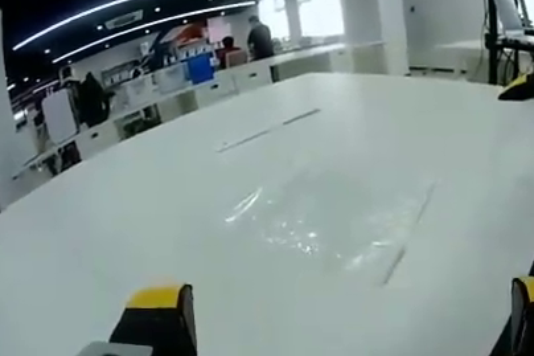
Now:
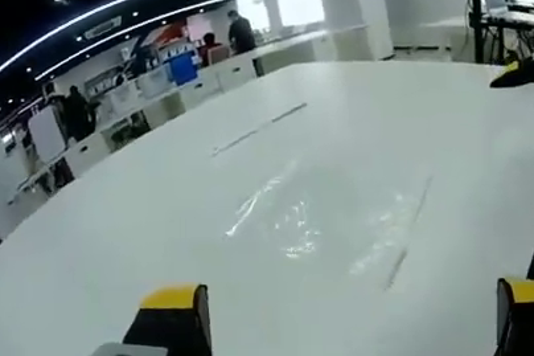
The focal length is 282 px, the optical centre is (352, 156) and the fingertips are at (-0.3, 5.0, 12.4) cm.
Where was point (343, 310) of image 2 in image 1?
[336, 304]
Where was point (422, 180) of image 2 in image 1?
[425, 187]
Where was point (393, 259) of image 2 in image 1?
[391, 257]
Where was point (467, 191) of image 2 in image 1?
[470, 200]
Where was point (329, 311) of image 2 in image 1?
[322, 305]
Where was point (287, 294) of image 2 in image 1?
[281, 287]
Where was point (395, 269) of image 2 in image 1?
[393, 266]
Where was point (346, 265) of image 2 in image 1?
[344, 261]
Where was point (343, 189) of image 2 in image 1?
[347, 190]
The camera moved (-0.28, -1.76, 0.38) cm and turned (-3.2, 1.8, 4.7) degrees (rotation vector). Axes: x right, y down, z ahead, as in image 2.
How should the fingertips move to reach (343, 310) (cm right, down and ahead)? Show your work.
In image 1: (336, 304)
Lens distortion: too large to triangulate
Depth ≈ 21.6 cm
Right of the camera ≈ -0.8 cm
Down from the camera ≈ 13.2 cm
Offset = (right, down, depth) - fingertips = (-0.8, 13.2, 21.6) - (-0.3, 5.0, 12.4) = (-0.5, 8.2, 9.2) cm
If I closed now, would that point be between the fingertips? no
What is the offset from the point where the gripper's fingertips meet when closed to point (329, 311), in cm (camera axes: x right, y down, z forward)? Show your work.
In image 1: (322, 305)
Lens distortion: too large to triangulate
Depth ≈ 21.6 cm
Right of the camera ≈ -1.9 cm
Down from the camera ≈ 13.4 cm
Offset = (right, down, depth) - fingertips = (-1.9, 13.4, 21.6) - (-0.3, 5.0, 12.4) = (-1.6, 8.4, 9.2) cm
If I closed now, would that point be between the fingertips? no
